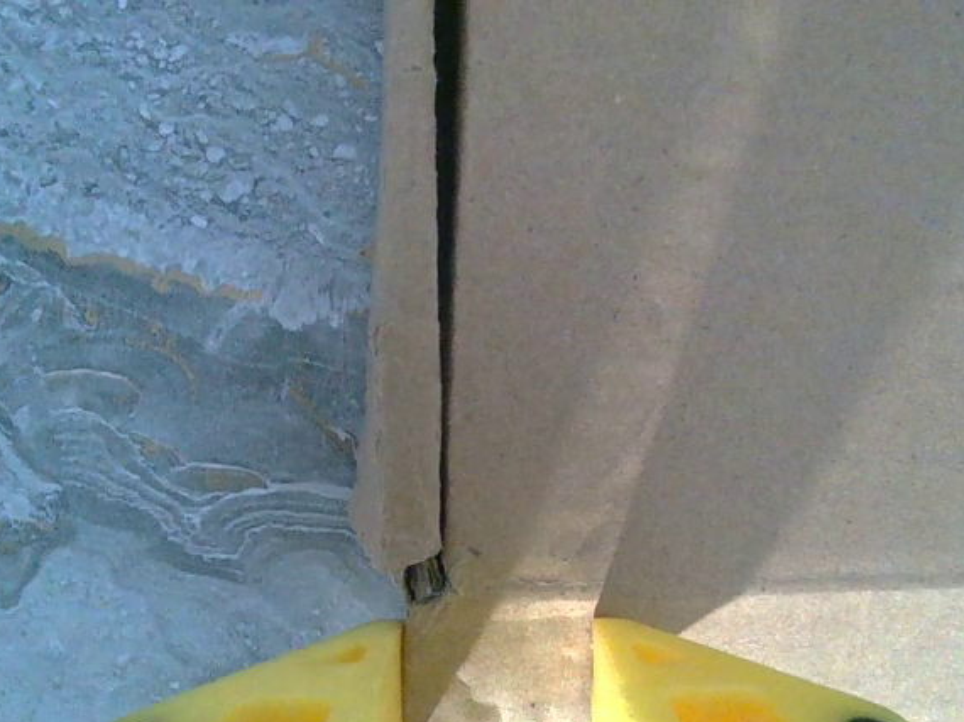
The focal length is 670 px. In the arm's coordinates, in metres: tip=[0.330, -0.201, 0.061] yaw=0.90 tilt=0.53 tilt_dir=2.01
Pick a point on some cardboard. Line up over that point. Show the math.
Cardboard: at (736, 347)
Spot straight below the gripper: (496, 656)
Offset right in the picture ≈ 0.035 m
Offset up in the picture ≈ 0.043 m
Picture right, in the arm's axes = (cos(yaw), sin(yaw)) = (cos(0.90), sin(0.90)) = (0.622, 0.783)
Picture up, in the arm's axes = (-sin(yaw), cos(yaw)) = (-0.783, 0.622)
Move = offset right · picture right + offset up · picture up = 0.035 · (0.622, 0.783) + 0.043 · (-0.783, 0.622) = (-0.012, 0.054) m
Target = tip + move = (0.330, -0.201) + (-0.012, 0.054) = (0.318, -0.147) m
Distance to move = √((-0.012)² + 0.054²) = 0.055 m
Lined up already (within 0.02 m)? 0.055 ≥ 0.02, so no
